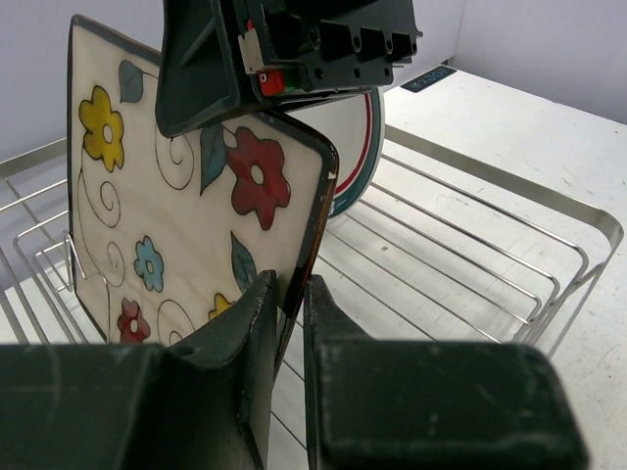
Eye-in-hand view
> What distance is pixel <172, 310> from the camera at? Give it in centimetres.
21.5 centimetres
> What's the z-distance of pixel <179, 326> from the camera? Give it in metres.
0.214 metres
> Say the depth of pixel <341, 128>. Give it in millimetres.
292 millimetres
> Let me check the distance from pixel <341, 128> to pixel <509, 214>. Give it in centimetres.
22.2 centimetres
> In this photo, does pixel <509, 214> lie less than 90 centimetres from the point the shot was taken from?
yes
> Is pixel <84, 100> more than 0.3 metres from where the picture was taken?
no
